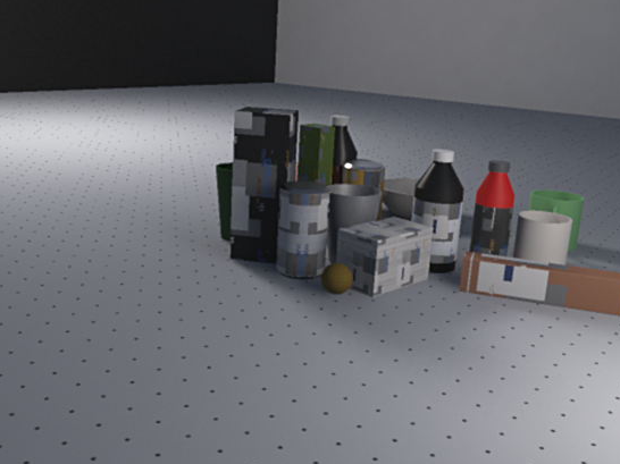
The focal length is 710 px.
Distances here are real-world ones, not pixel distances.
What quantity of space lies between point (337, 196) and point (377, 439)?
1.467ft

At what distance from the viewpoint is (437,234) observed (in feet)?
3.224

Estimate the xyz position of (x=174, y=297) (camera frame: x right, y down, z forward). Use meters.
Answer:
(-0.164, 0.079, 0.851)

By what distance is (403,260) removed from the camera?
3.010 ft

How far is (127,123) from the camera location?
232.3 centimetres

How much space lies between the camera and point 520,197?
152.9 centimetres

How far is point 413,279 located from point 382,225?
0.277 feet

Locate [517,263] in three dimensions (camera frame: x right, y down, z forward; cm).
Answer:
(26.7, 4.1, 91.0)

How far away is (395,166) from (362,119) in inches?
40.57

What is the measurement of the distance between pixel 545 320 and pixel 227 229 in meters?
0.485

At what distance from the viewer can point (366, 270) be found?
89.1 centimetres

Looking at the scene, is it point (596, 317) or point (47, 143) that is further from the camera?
point (47, 143)

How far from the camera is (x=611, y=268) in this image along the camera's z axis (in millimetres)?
1070

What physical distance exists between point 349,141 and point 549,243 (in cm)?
35.4

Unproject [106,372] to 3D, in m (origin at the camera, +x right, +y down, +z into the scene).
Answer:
(-0.190, 0.131, 0.660)

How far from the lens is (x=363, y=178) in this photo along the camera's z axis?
3.594 feet

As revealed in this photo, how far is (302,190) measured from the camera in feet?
2.979

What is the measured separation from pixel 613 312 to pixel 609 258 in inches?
10.57

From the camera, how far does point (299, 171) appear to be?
1.119 meters
